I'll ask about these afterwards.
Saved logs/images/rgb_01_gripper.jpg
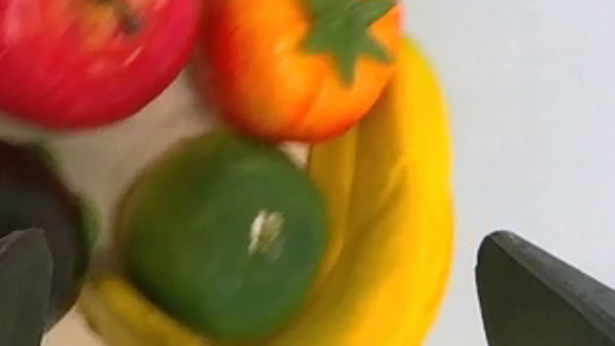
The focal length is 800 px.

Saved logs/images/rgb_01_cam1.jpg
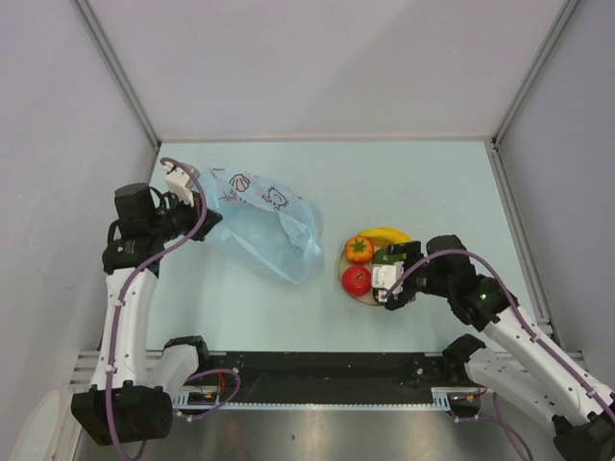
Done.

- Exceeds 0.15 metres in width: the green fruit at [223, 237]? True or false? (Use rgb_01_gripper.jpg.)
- False.
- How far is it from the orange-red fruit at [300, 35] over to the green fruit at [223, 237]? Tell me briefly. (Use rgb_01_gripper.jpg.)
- About 0.069 metres.
